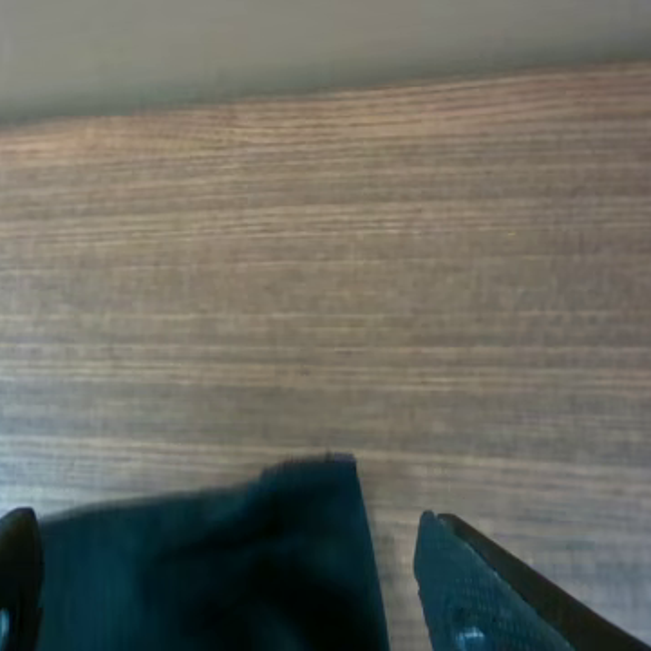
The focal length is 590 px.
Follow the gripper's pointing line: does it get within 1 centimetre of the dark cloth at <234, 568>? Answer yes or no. No
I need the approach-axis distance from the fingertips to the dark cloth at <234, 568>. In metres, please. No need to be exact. 0.02
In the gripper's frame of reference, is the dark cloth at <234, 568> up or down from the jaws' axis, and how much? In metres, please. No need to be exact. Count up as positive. -0.03
